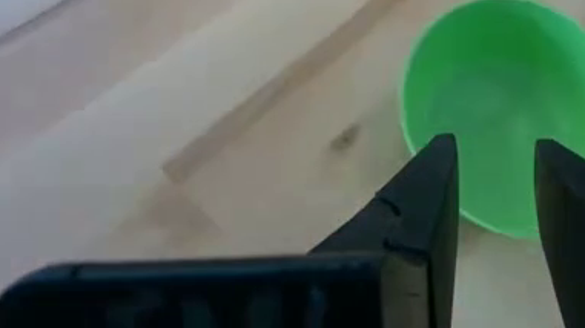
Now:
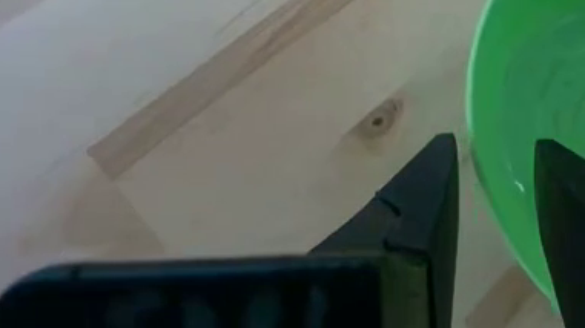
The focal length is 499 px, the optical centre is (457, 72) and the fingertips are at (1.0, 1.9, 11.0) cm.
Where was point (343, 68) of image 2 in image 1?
[321, 108]
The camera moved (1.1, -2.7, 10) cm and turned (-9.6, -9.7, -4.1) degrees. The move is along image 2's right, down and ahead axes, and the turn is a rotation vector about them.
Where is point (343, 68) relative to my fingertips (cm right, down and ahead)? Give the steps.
In image 1: (321, 108)
Lens distortion: small
With the camera's turn undone = (321, 108) rotated by (9.6, 9.7, 4.1) degrees = (409, 18)
Shift in x = 409 - 343 = 66 px
Pixels from centre = 409 - 457 = -48 px
Depth = (focal length · move right - pixels from centre · move ahead) / shift = (499 · 1.1 - (-48) · 10) / 66 = (548.9 - (-480)) / 66 = 1028.9 / 66 = 15.6 cm
Right of the camera = (x - centre x) · depth / focal length = (343 - 457) · 15.6 / 499 = -3.6 cm
Down from the camera = (y - centre y) · depth / focal length = (68 - 72) · 15.6 / 499 = -0.1 cm
From the fingertips = (right, down, depth) - fingertips = (-3.6, -0.1, 15.6) - (1.0, 1.9, 11.0) = (-4.6, -2.0, 4.6) cm
Between the fingers? no
